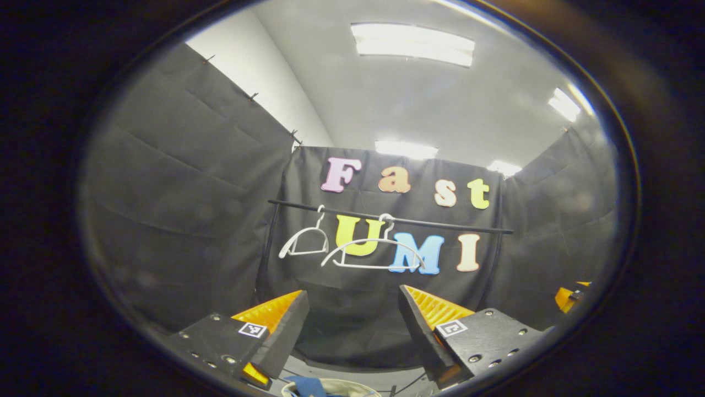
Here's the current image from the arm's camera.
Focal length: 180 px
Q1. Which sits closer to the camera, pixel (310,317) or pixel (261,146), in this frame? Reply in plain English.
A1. It's pixel (310,317).

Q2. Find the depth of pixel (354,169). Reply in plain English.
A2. Pixel (354,169) sits about 1.38 m away.

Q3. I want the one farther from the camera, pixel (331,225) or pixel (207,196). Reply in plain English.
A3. It's pixel (331,225).

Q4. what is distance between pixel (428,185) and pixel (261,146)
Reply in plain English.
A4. Around 1.35 m.

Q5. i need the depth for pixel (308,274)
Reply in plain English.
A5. I'd say 1.07 m.

